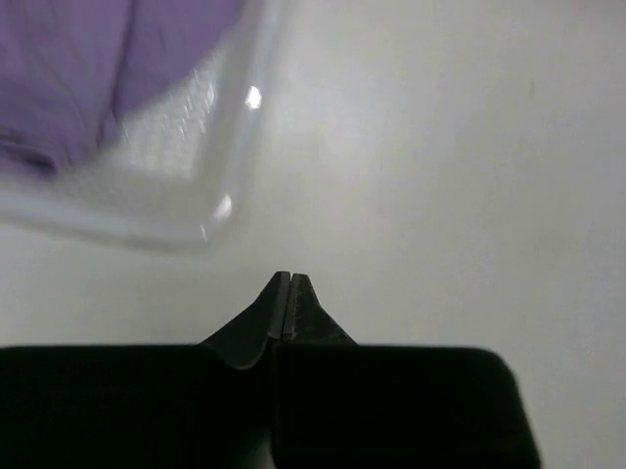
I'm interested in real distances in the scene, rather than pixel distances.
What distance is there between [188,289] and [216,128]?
0.152 meters

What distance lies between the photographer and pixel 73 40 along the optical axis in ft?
0.926

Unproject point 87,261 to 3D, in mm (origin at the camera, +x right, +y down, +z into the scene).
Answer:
(-198, 21, 346)

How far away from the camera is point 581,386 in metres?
0.437

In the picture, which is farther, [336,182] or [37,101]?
[336,182]

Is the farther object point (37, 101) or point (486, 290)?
point (486, 290)

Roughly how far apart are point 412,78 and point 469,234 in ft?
0.549

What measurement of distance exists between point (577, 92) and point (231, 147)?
361 mm

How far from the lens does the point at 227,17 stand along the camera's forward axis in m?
0.330

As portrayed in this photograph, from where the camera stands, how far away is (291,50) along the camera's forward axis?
1.153 ft

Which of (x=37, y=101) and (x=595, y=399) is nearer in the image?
(x=37, y=101)

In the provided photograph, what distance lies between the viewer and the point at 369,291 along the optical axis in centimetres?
38.7

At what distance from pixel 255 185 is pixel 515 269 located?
0.288 meters

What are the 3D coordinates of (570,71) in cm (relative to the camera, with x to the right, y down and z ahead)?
(27.4, -17.2, 39.2)

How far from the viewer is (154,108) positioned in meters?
0.338

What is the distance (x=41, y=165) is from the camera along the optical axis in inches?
11.67

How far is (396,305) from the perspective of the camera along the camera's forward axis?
39.3 centimetres
